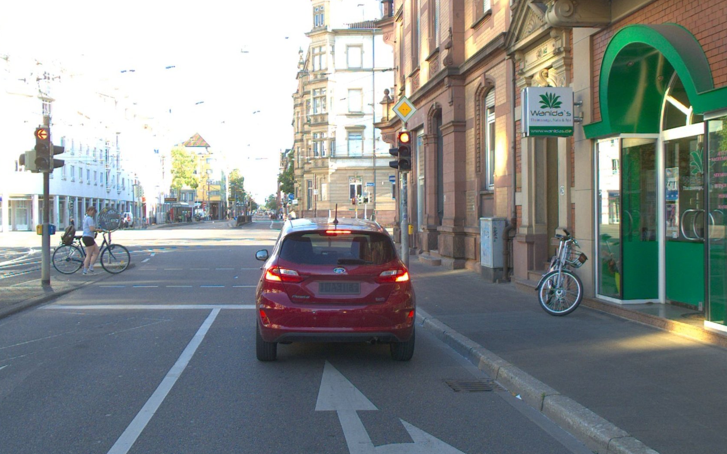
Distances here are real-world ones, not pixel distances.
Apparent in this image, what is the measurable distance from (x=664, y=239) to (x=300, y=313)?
7433 millimetres

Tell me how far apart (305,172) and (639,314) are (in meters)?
64.0

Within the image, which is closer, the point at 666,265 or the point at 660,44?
the point at 660,44

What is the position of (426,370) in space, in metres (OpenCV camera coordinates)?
(0.63, 1.38, 7.06)

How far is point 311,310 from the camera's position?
22.4 feet

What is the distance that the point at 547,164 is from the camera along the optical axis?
42.9 feet

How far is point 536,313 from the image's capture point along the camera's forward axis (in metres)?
10.0

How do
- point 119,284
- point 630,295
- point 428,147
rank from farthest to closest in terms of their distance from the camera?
point 428,147
point 119,284
point 630,295

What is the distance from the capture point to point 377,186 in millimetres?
65487

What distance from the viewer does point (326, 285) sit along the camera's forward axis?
693 centimetres

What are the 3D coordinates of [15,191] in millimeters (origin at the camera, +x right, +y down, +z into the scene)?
(-32652, -3155, 64837)

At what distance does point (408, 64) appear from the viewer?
2311cm

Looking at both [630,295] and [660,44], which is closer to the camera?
[660,44]

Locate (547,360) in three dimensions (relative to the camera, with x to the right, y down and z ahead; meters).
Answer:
(1.83, 1.27, 6.99)

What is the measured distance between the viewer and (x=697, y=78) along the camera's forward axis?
7.61 metres

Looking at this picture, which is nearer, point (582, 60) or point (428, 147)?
point (582, 60)

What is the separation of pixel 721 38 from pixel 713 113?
30.0 inches

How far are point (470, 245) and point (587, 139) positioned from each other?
266 inches

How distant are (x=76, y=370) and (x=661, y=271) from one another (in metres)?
7.56

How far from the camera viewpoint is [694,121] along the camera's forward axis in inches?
354

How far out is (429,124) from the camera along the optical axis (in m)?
20.3

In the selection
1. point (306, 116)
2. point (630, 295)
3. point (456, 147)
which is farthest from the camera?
point (306, 116)

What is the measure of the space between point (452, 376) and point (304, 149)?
6635 cm
